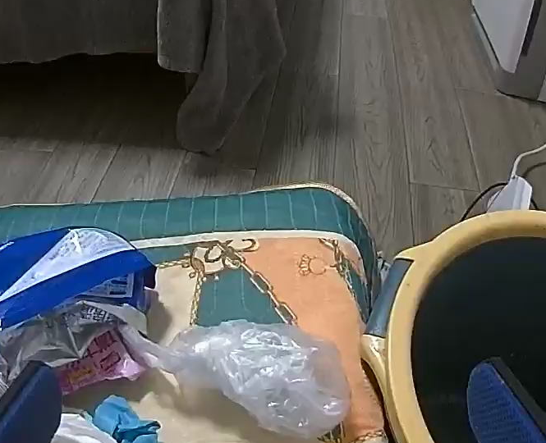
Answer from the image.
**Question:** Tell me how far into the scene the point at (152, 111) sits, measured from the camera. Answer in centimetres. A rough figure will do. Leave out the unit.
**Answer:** 88

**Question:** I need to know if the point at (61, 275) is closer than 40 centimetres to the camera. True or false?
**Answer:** True

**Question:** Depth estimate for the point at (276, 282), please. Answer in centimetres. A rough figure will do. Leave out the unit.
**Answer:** 35

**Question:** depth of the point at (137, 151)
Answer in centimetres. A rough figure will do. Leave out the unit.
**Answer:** 81

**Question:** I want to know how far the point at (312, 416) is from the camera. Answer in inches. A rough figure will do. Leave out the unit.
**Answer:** 10

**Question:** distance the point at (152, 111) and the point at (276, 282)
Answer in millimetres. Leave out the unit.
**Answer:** 626

